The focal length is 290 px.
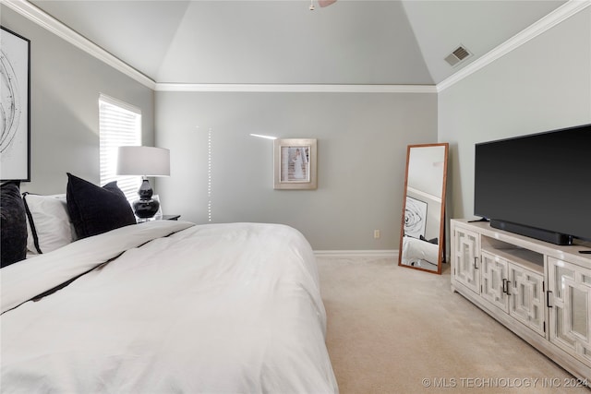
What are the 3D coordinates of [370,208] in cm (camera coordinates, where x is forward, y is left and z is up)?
(422, -108, -16)

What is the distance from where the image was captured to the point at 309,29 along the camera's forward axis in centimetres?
347

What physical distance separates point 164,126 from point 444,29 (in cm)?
366

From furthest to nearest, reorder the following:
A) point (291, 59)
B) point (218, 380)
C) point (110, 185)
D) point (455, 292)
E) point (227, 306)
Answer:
point (291, 59) → point (455, 292) → point (110, 185) → point (227, 306) → point (218, 380)

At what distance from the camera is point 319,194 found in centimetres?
421

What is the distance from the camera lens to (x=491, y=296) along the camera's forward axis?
2.37 m

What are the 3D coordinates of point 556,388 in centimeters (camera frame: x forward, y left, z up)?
(164, -145, -107)

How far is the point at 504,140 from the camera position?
97.0 inches

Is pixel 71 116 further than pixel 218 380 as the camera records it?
Yes

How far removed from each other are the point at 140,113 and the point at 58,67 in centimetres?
133

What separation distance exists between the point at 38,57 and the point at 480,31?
3.85m

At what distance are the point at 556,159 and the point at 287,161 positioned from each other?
2874mm

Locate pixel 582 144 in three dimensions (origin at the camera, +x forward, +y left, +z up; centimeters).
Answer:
(180, -175, 32)

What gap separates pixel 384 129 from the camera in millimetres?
4184

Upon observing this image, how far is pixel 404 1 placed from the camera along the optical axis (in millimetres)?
3211

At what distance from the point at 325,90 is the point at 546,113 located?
251 cm

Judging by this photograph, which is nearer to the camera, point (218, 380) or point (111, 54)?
point (218, 380)

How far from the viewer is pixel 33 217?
1704 mm

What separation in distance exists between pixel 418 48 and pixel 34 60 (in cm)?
388

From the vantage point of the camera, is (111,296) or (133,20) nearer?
(111,296)

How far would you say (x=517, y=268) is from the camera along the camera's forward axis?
210 cm

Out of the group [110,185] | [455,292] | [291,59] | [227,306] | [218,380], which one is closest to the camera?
[218,380]

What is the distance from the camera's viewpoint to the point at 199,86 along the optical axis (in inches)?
161
